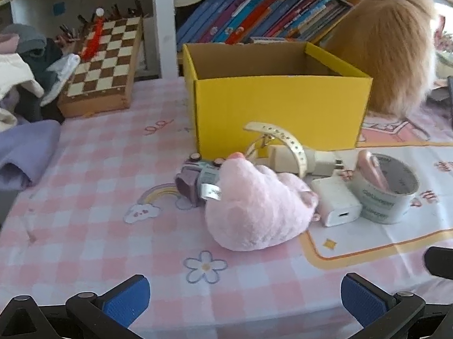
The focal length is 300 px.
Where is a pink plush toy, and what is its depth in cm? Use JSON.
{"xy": [258, 209], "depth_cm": 23.5}
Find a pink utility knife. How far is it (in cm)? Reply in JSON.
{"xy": [370, 170], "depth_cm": 30.8}
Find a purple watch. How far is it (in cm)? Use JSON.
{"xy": [192, 180], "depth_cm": 30.3}
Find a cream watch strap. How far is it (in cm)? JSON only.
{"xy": [283, 138], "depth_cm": 28.4}
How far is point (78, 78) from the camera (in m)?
0.473
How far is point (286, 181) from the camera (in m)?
0.273
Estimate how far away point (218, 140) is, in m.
0.358
